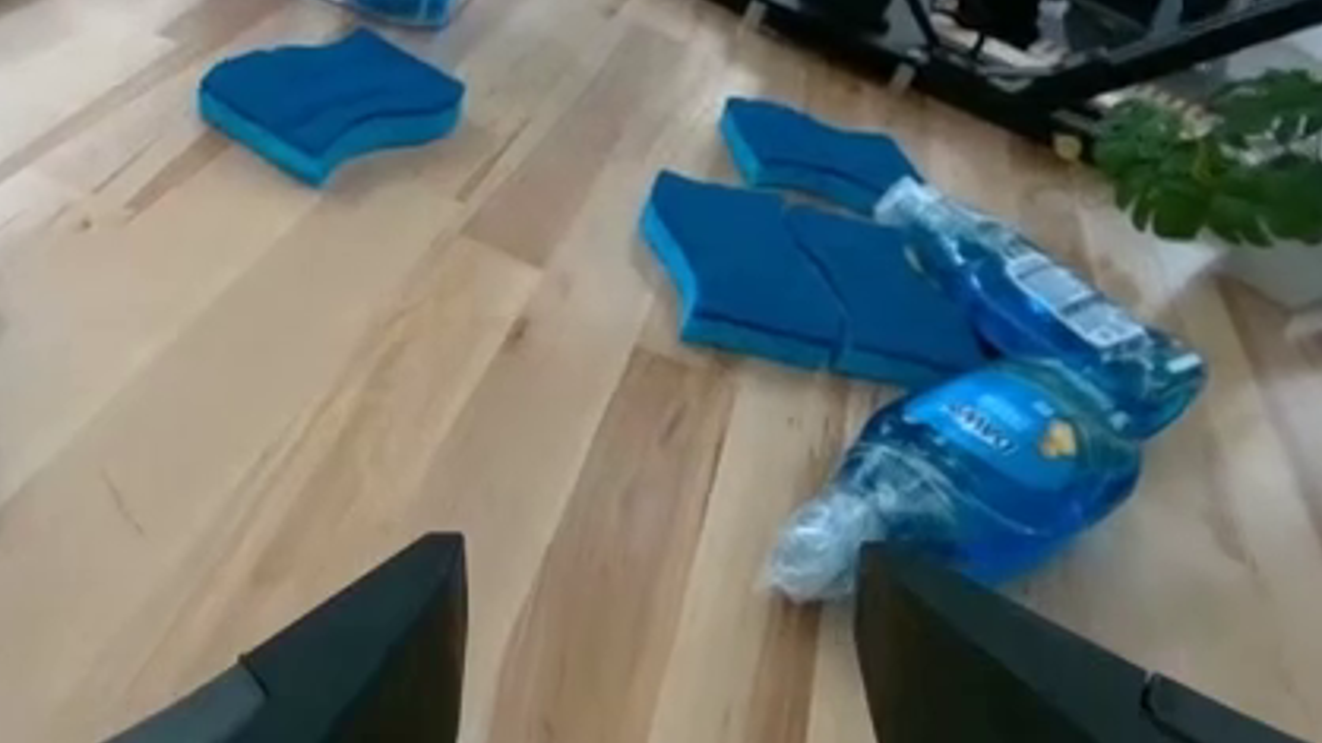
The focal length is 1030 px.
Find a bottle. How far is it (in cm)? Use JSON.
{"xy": [1042, 314], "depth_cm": 44.0}
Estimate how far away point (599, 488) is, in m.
0.335
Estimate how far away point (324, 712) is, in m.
0.066
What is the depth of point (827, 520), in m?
0.310
